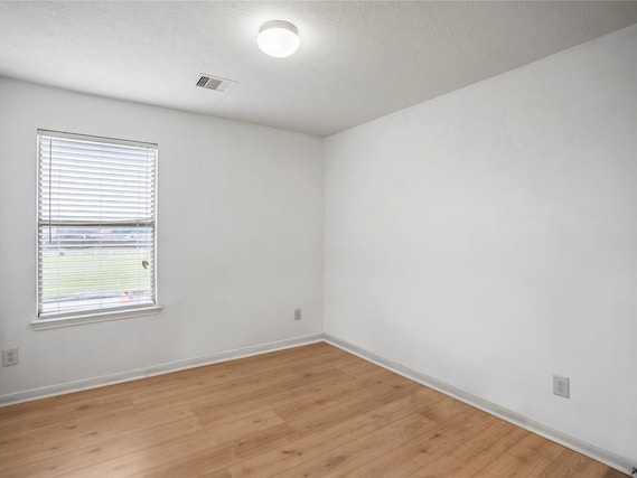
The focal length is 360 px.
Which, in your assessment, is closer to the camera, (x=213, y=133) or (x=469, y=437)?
(x=469, y=437)

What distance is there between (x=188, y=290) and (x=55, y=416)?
1.40m

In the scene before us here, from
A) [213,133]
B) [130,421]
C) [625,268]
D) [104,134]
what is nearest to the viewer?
[625,268]

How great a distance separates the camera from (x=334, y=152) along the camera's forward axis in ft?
14.3

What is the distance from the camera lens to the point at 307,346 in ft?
14.0

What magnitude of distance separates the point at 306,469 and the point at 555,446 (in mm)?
1605

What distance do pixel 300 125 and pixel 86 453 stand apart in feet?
11.1

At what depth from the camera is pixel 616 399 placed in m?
2.15

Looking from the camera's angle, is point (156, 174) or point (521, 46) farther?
point (156, 174)

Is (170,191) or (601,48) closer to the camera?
(601,48)

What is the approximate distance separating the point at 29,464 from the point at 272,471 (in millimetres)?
1437

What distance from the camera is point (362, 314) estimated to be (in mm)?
3988

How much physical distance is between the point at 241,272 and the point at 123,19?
8.21ft

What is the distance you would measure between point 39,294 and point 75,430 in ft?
3.76

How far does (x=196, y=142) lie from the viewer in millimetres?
3580

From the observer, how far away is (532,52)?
2.38 meters

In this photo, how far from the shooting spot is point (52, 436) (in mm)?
2367

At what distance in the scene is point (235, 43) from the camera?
2.23 meters

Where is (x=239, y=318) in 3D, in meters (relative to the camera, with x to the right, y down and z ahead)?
(-0.86, 0.86, 3.89)

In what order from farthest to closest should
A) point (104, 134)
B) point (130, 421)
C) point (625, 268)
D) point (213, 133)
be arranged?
point (213, 133) → point (104, 134) → point (130, 421) → point (625, 268)

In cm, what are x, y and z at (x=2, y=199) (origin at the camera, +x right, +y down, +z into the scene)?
(-242, -30, 272)

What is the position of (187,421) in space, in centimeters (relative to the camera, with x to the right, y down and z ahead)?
(-94, 131, 257)

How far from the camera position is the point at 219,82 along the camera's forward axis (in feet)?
9.25
